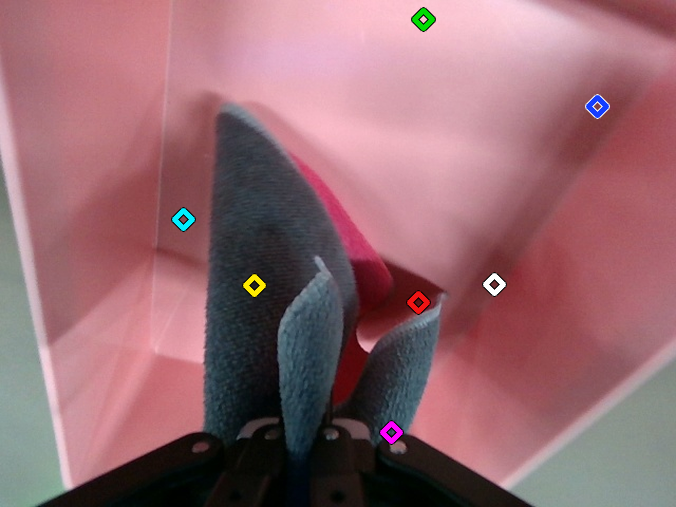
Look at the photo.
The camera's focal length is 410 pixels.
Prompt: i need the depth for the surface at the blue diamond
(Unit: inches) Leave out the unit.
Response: 8.0

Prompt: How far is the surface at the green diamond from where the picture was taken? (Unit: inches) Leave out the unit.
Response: 7.1

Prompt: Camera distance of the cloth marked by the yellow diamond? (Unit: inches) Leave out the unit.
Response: 6.4

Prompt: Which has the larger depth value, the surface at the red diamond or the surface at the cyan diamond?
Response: surface at the red diamond

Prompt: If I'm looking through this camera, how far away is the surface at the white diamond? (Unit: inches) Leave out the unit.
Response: 10.7

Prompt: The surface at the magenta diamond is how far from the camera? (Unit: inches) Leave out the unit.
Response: 6.4

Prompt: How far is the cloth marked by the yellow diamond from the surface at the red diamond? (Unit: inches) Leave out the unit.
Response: 5.9

